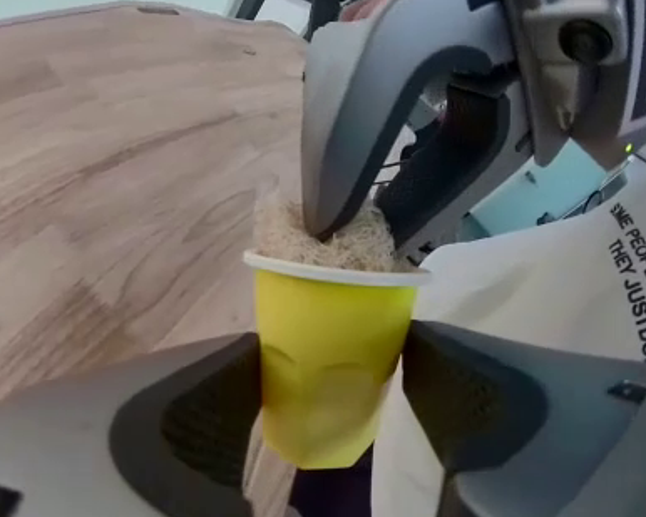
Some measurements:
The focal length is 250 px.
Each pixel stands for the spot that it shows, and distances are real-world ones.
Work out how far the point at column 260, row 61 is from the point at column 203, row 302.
58.0 centimetres
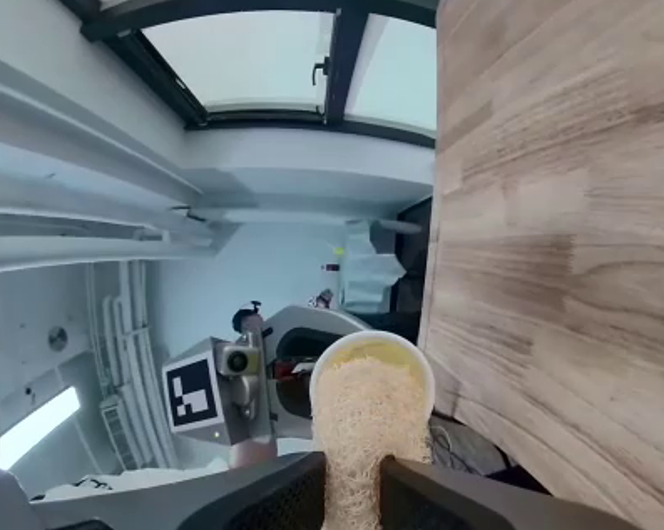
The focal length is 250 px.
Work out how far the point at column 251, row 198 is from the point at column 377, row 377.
221.9 centimetres
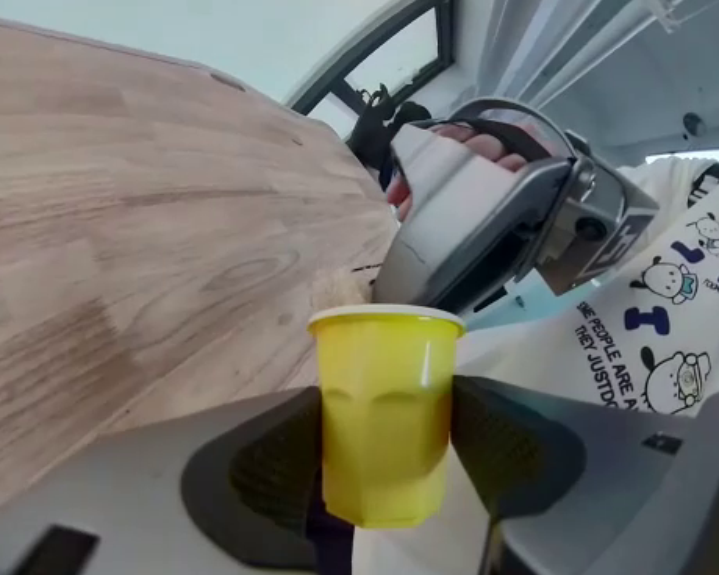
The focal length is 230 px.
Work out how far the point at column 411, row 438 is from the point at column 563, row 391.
11.4 centimetres
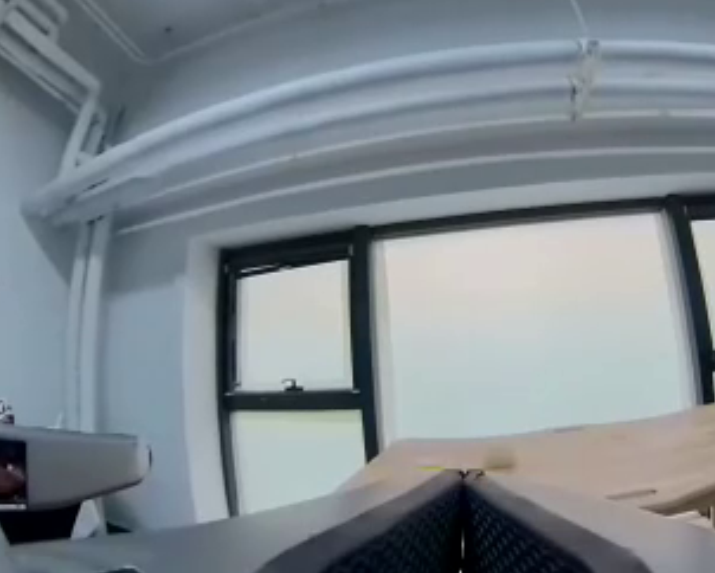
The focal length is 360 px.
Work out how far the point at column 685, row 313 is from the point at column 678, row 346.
17.3 centimetres
